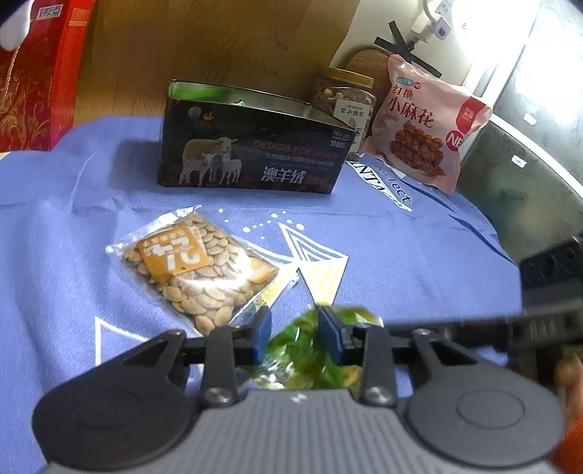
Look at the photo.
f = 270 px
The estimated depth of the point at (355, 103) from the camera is 38.4 cm.
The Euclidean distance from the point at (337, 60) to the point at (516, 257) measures 60.6 cm.
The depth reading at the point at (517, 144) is 46.7 cm.
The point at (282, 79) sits 40.6 cm from the camera.
